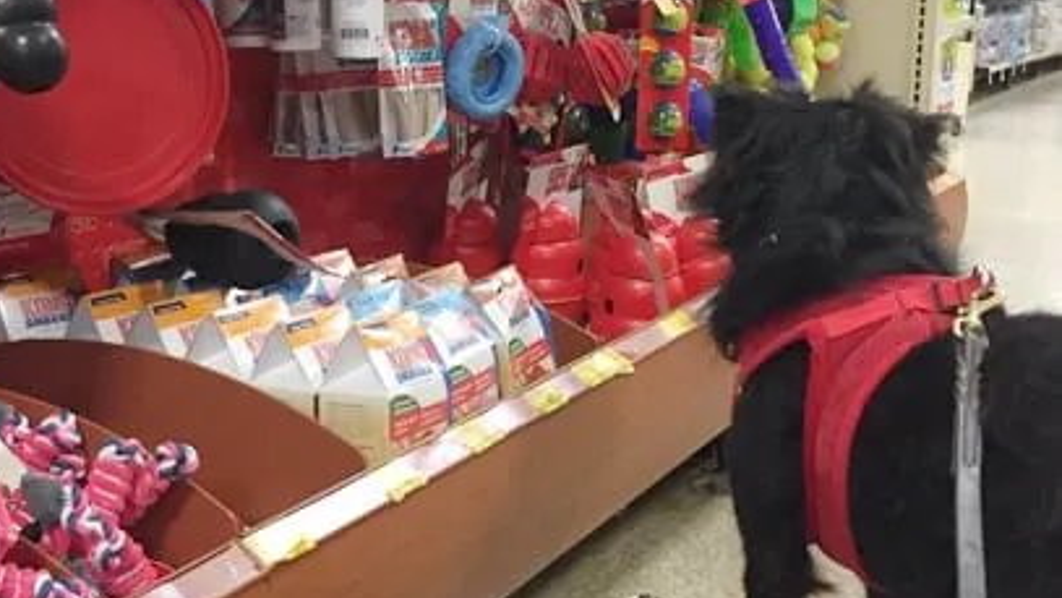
<question>Is the blue rubber ring toy seen at (484, 71) more remote from the camera than the red dog harness seen at (851, 377)? Yes or no?</question>
<answer>yes</answer>
<question>In this picture, how far from the camera is the cardboard box seen at (384, 387), in feet? Number only.</question>
<answer>6</answer>
<question>Which one is deeper in the image, the point at (377, 131) or the black rubber dumbbell toy seen at (9, 40)?</question>
<answer>point at (377, 131)</answer>
